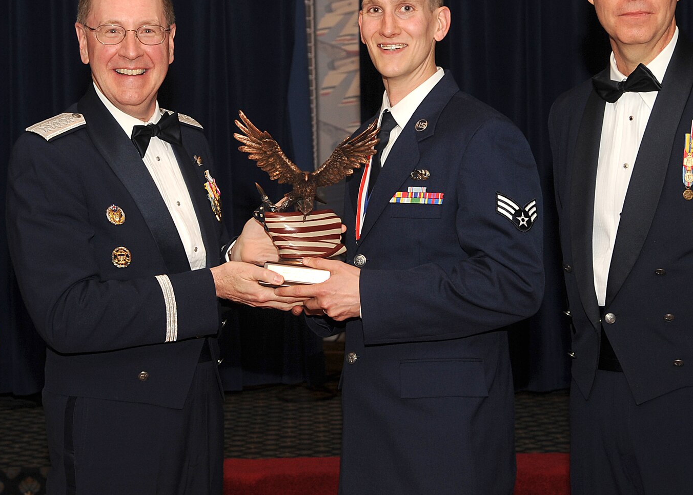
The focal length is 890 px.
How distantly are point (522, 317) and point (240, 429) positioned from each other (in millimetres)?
2623

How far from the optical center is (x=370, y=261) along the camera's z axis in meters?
1.94

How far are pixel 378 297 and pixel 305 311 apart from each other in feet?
0.84

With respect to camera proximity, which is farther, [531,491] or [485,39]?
[485,39]

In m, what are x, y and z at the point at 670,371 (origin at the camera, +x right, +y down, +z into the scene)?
(0.66, 0.25, 1.79)

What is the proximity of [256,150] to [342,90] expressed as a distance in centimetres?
370

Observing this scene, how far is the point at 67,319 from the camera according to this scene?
75.7 inches

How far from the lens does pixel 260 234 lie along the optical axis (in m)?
2.07

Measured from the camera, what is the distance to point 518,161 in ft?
6.09

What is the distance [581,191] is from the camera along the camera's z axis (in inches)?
76.3

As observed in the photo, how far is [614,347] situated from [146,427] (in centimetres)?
103

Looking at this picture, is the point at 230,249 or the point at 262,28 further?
the point at 262,28

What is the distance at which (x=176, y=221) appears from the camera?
6.93 feet

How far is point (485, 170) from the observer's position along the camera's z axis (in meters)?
1.83

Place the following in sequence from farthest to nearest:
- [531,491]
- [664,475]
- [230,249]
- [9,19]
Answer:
[9,19] > [531,491] > [230,249] > [664,475]

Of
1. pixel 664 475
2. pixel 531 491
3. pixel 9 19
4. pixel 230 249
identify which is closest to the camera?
pixel 664 475

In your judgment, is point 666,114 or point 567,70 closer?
point 666,114

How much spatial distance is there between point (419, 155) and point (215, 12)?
3294 millimetres

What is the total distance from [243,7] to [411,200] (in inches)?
132

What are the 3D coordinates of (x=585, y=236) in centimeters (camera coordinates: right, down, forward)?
(52, -2, 192)

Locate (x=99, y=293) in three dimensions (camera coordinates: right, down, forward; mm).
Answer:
(-524, 98, 1944)

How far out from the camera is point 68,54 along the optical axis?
15.9 feet

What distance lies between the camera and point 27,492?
134 inches
